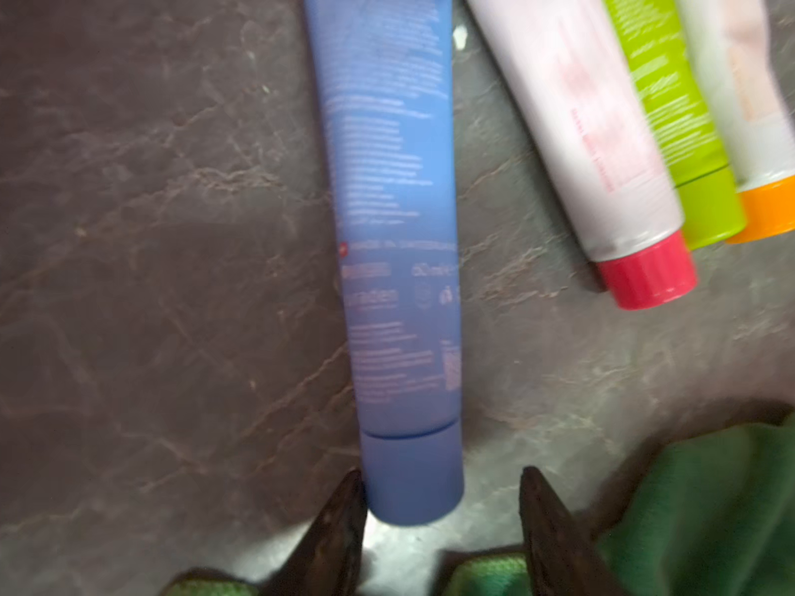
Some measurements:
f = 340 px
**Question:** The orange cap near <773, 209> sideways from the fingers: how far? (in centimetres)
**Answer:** 12.6 cm right

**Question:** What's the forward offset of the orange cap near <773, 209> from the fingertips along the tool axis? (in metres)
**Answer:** 0.066 m

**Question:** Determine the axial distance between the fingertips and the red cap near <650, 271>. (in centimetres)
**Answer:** 3.9 cm

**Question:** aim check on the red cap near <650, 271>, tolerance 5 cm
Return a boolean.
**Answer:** false

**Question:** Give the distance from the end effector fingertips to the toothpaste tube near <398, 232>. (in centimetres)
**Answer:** 6.8 cm

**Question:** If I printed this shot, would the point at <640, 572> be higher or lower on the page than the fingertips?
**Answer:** lower

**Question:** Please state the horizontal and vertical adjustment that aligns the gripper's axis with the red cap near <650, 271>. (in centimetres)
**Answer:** 6.7 cm right, then 4.5 cm up

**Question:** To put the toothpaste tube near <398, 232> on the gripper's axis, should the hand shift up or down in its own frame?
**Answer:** up

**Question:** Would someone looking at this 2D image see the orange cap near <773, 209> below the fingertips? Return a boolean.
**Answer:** false

